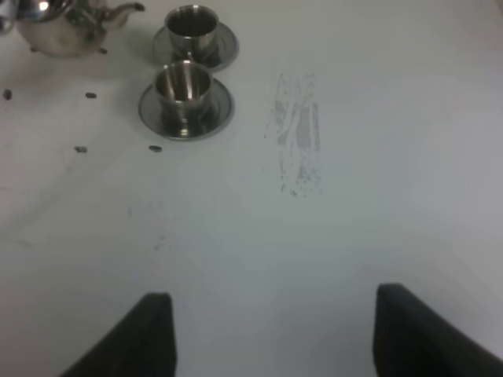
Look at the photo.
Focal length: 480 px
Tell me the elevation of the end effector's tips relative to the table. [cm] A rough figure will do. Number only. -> 24
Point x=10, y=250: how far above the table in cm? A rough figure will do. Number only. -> 0
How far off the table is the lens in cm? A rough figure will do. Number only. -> 36
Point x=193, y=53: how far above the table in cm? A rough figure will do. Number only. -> 2
